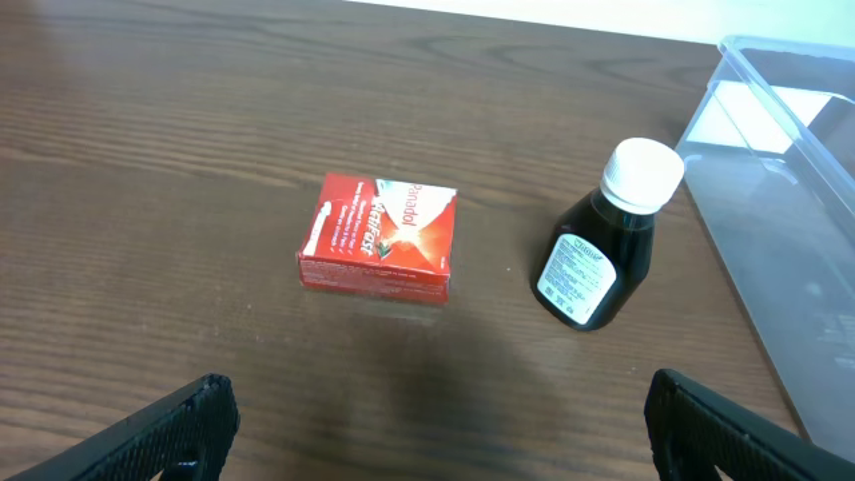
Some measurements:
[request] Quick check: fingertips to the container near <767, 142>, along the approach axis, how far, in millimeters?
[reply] ~209 mm.
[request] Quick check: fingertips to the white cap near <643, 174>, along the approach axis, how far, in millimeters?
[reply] ~106 mm.
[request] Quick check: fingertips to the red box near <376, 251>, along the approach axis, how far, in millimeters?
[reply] ~144 mm.
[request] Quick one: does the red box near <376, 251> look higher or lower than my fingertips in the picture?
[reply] Higher.
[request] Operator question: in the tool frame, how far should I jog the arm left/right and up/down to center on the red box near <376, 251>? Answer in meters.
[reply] Left: 0.030 m; down: 0.040 m.
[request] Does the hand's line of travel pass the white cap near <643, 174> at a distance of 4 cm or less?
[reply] No.
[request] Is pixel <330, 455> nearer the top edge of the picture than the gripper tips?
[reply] No.
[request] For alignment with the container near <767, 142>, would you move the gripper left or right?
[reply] Right.
